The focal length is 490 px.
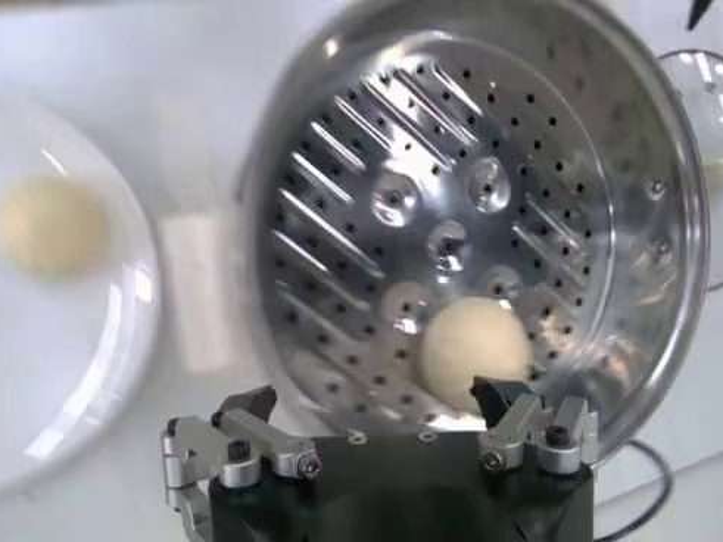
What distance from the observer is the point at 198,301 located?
0.25 meters

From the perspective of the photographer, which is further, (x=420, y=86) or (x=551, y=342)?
(x=551, y=342)

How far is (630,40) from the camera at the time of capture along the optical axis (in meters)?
0.29

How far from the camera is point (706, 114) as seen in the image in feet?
1.90

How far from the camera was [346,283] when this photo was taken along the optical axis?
1.051ft

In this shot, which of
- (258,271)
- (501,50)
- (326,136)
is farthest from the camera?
(501,50)

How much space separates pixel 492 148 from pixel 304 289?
168mm

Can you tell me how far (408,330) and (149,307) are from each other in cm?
22.3

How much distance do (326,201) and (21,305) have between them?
0.28 m

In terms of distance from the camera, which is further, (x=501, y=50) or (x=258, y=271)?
(x=501, y=50)

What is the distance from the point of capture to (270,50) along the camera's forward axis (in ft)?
1.45

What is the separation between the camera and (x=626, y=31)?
0.952 feet

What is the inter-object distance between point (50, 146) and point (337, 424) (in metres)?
0.31

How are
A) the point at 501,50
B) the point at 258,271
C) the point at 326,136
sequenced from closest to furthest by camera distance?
1. the point at 258,271
2. the point at 326,136
3. the point at 501,50

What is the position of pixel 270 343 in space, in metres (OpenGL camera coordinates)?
(-0.047, -0.037, -0.248)

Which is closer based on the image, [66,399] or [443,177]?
[443,177]

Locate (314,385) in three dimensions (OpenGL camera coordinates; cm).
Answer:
(-3.1, -7.4, -31.4)

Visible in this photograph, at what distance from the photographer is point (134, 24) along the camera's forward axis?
1.327 ft

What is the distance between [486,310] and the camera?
32.9cm

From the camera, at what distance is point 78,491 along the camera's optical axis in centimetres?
41.0

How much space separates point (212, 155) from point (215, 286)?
220 millimetres

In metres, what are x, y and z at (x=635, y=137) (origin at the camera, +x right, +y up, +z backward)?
(0.190, 0.092, -0.340)

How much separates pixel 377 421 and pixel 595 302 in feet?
0.64
